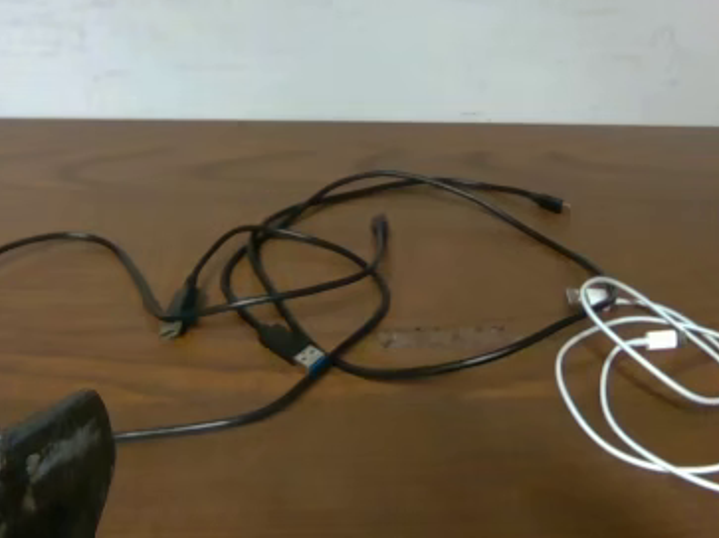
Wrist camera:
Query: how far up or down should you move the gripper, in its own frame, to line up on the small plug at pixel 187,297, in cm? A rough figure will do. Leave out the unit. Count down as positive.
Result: 12
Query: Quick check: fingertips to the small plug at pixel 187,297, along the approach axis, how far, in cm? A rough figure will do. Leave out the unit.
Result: 25
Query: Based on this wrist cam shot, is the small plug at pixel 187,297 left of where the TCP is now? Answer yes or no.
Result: Yes.
